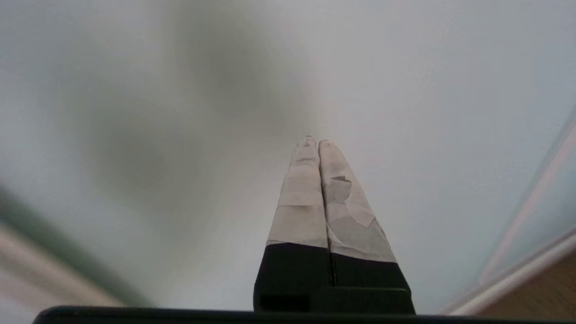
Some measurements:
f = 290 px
### Give me the range from the camera to the spot at (504, 289). Round it.
0.92 meters.

### Give me the range from the camera to the spot at (541, 266). Round it.
0.91 meters.

### What is the direct line distance between the spot at (504, 289) and the spot at (541, 266)? Round it.
0.14 meters.

